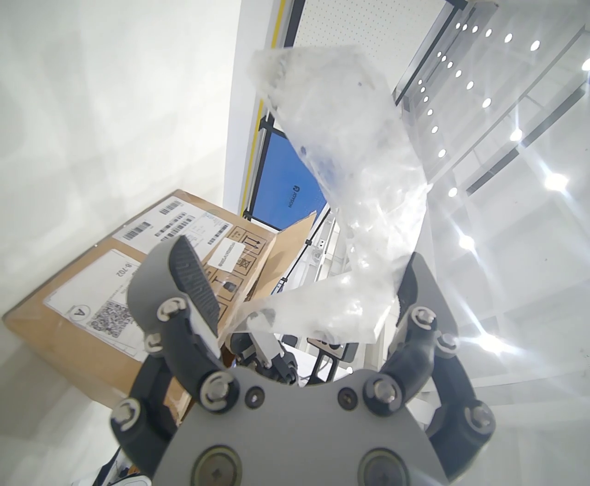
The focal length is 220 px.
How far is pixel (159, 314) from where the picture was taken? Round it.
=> ~0.07 meters
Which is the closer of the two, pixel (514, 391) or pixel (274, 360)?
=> pixel (274, 360)
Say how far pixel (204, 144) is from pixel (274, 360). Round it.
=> ~0.32 meters
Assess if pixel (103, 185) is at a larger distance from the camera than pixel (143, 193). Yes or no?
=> no
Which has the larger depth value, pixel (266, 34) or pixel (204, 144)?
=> pixel (266, 34)
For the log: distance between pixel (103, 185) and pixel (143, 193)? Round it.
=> ~0.06 meters
